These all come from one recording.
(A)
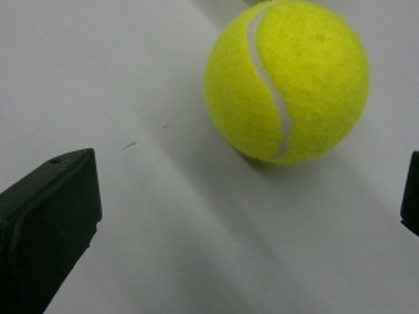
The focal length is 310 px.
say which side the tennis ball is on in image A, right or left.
right
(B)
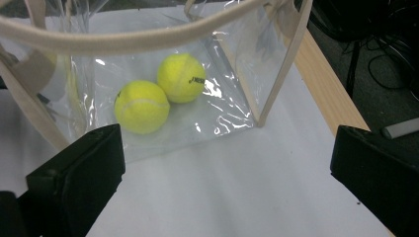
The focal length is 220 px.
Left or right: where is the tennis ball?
left
